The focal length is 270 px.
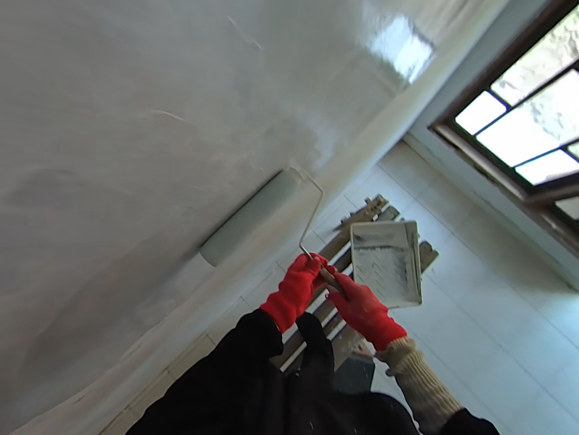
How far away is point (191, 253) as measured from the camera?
0.491 meters

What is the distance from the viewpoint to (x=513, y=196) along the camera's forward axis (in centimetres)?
190.3

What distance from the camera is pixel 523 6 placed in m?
1.065

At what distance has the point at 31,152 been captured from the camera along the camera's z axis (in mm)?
152

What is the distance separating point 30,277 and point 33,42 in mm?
204

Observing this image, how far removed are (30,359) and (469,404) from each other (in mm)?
2670

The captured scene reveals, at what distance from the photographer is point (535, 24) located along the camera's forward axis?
1.108 m

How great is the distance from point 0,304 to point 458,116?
2297mm

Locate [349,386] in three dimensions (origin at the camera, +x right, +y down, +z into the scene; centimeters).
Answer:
(33.7, 94.6, 149.0)

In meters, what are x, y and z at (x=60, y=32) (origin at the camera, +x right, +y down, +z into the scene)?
(-0.106, -0.085, 0.123)

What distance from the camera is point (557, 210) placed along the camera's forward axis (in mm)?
1766

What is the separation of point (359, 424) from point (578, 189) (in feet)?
6.526

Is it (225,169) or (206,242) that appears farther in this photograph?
(206,242)

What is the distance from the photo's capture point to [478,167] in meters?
1.888

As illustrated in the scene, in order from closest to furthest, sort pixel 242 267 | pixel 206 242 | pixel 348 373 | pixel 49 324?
pixel 49 324 < pixel 206 242 < pixel 242 267 < pixel 348 373

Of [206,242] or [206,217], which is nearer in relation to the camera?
[206,217]

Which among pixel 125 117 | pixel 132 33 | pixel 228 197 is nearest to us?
pixel 132 33

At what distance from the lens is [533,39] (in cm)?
116.1

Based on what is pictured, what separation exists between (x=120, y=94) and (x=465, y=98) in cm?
197.3

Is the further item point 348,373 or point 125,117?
point 348,373

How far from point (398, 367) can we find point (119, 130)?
0.464 m

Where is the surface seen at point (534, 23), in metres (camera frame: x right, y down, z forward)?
(1.017, -0.805, 1.105)

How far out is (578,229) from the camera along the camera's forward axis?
5.837 ft
